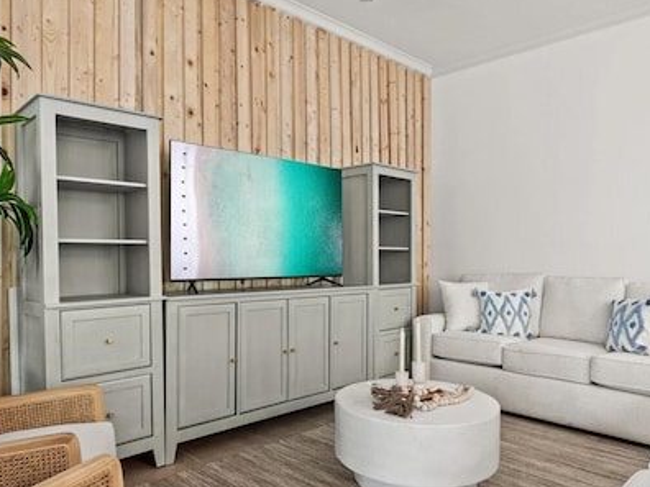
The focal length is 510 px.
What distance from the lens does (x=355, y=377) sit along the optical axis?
12.7 ft

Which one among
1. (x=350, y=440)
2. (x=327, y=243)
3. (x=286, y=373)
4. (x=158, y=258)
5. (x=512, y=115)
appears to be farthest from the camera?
(x=512, y=115)

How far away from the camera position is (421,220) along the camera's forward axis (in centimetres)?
518

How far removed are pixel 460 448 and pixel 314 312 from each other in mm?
1597

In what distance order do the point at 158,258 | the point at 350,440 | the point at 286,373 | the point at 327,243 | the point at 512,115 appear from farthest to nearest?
1. the point at 512,115
2. the point at 327,243
3. the point at 286,373
4. the point at 158,258
5. the point at 350,440

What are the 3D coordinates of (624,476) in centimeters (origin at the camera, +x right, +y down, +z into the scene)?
(153, 119, 261)

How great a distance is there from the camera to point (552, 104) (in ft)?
14.8

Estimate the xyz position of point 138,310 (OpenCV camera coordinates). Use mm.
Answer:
(-986, 357, 2690)

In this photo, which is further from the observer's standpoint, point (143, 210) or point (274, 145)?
point (274, 145)

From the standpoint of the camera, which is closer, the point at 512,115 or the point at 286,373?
the point at 286,373

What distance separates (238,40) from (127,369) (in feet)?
7.84

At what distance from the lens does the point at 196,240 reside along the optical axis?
3192 mm

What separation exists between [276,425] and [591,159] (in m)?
3.25

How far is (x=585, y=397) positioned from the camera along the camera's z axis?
329 cm

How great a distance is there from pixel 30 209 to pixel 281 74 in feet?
7.43

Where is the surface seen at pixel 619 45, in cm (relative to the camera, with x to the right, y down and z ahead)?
(232, -156, 416)

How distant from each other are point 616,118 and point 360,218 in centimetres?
217

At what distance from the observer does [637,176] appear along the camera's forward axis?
402 cm

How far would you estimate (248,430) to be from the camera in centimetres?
332

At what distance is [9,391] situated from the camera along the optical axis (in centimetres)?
263

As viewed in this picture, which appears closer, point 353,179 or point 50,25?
point 50,25

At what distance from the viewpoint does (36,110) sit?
2.47 metres

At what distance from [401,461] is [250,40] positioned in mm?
3017
